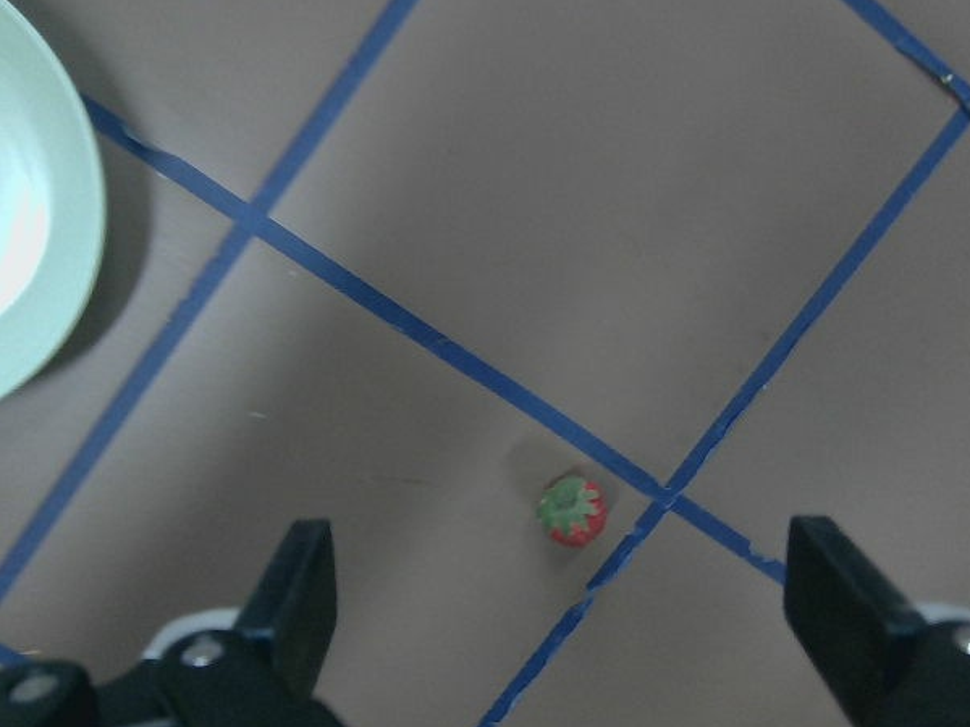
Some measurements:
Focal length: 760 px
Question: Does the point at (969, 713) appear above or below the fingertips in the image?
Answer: below

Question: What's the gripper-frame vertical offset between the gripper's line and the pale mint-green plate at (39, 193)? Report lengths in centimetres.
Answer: up by 7.3

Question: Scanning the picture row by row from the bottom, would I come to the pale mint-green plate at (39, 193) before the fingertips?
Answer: no

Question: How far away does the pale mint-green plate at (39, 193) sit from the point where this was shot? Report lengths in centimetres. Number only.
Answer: 31.1

